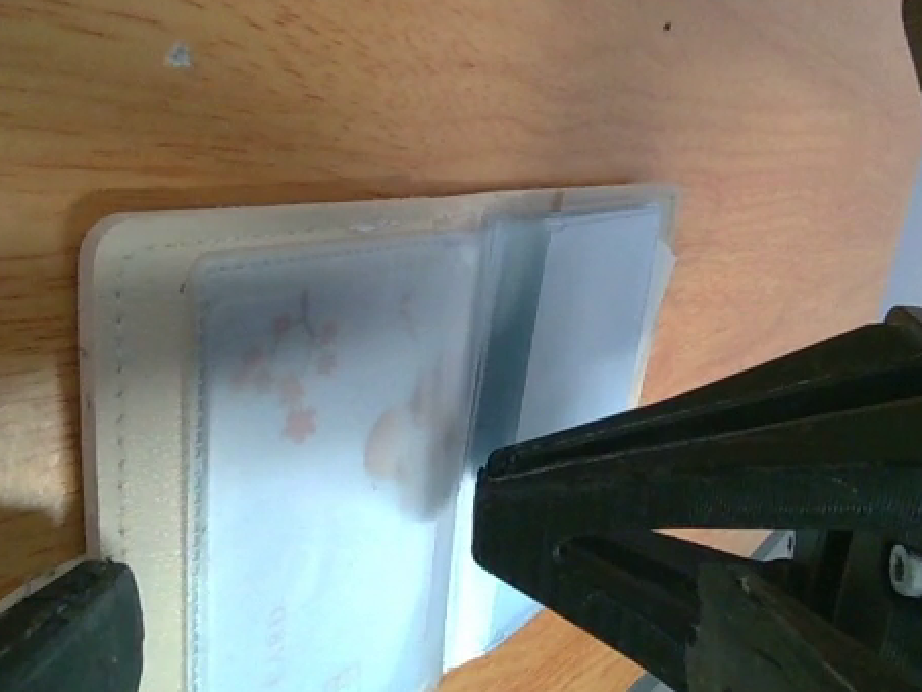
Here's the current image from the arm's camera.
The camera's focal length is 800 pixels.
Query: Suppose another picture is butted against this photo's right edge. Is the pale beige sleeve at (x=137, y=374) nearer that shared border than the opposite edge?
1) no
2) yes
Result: 1
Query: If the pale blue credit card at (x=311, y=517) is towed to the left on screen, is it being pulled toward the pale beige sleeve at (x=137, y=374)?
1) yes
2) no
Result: 1
